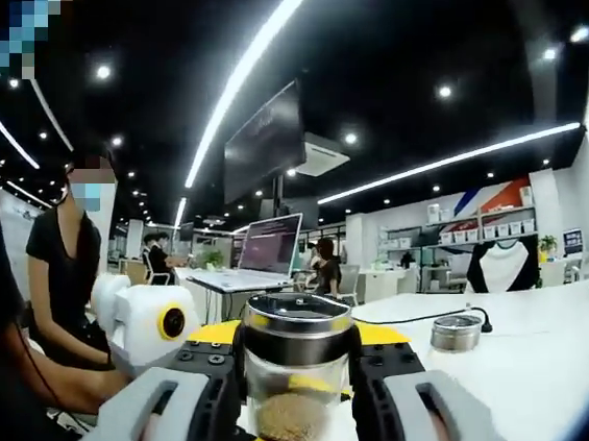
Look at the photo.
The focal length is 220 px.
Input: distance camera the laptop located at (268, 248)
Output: 0.9 m
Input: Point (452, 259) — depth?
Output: 3.5 m
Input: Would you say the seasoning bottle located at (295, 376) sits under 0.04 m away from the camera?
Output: no
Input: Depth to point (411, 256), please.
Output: 5.0 m
